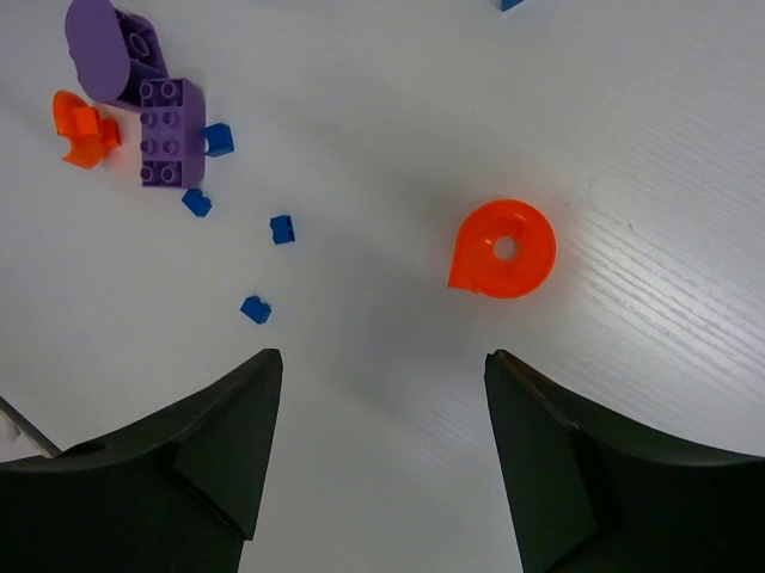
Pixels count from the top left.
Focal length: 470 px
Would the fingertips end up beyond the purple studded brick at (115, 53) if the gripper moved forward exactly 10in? yes
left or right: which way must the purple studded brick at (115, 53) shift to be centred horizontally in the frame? right
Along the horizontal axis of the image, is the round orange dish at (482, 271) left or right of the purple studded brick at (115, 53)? right
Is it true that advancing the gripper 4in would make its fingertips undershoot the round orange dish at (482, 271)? no
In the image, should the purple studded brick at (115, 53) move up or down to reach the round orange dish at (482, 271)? down
